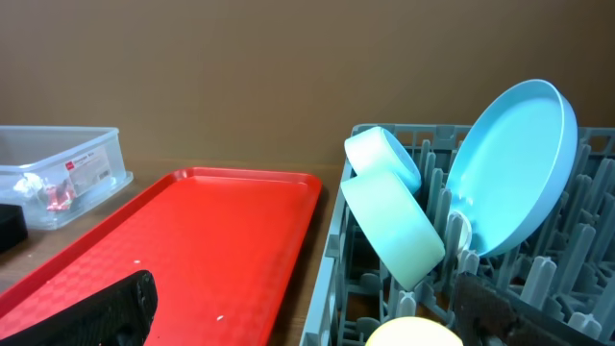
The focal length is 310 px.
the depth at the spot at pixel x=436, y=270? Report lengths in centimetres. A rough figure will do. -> Around 33cm.
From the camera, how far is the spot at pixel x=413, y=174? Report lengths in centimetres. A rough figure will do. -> Around 39cm.
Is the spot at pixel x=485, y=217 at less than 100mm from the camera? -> Nope
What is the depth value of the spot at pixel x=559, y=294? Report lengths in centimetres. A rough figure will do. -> I'd estimate 30cm.
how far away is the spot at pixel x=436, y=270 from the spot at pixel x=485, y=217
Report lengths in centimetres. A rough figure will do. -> It comes to 8cm.
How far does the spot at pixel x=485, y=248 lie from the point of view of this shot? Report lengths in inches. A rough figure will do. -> 12in or so.
